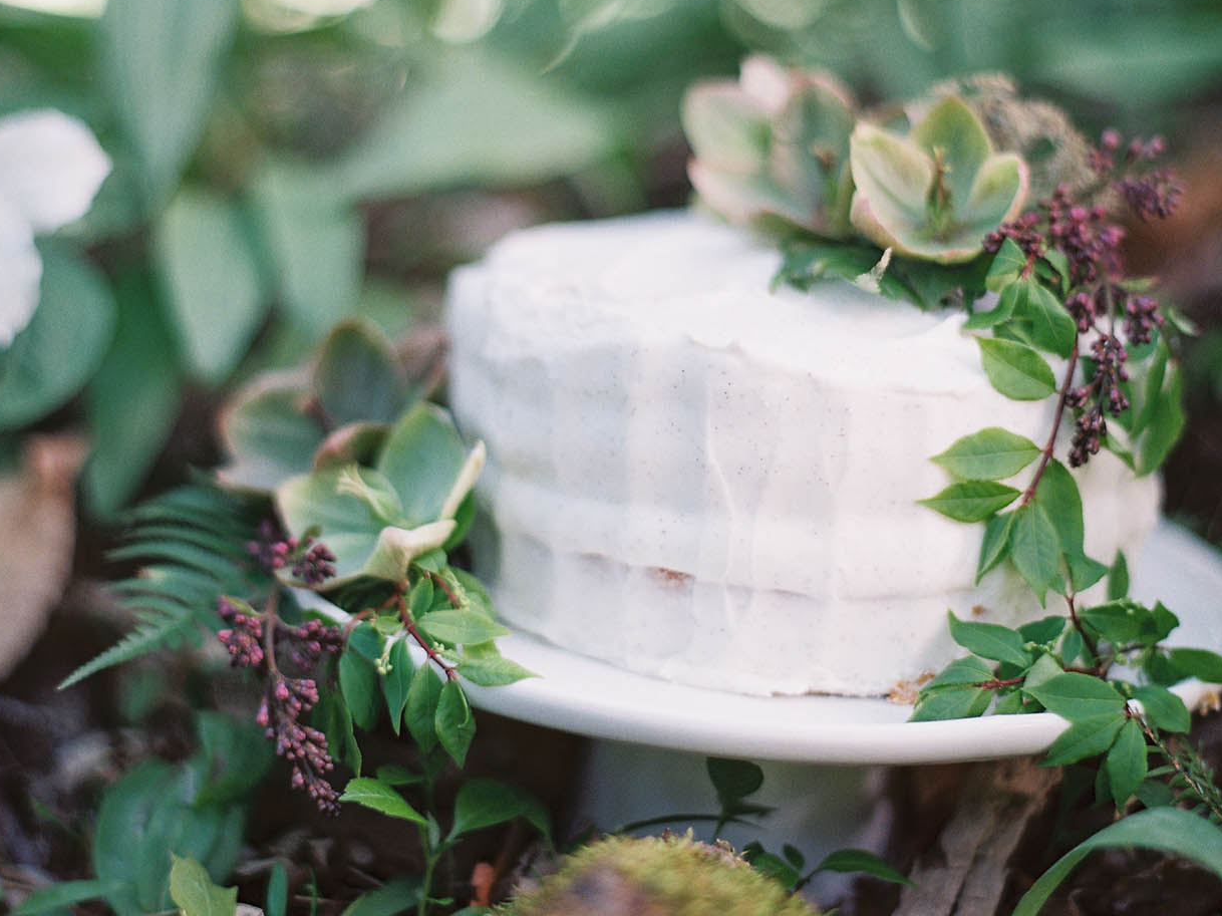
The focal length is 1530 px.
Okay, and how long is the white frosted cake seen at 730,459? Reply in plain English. In the real world, the longest dimension of the white frosted cake seen at 730,459 is about 15.8 cm.
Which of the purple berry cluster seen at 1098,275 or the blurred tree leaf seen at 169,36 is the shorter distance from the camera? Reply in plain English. Depth-wise, of the purple berry cluster seen at 1098,275 and the blurred tree leaf seen at 169,36, the nearer is the purple berry cluster.
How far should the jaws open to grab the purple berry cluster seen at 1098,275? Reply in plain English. Edge to edge, the purple berry cluster seen at 1098,275 spans 4.0 cm.
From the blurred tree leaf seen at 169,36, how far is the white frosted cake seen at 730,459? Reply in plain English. As the crow flies, the blurred tree leaf seen at 169,36 to the white frosted cake seen at 730,459 is 24.9 cm.
